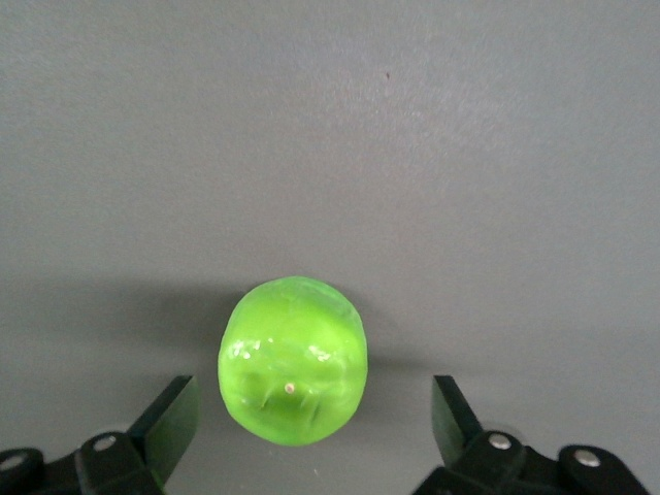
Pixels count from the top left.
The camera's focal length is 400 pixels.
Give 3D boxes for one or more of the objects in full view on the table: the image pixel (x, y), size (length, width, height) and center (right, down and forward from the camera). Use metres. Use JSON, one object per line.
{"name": "green plastic apple", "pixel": [293, 352], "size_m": [0.062, 0.061, 0.078], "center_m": [-0.017, 0.047, 0.196]}

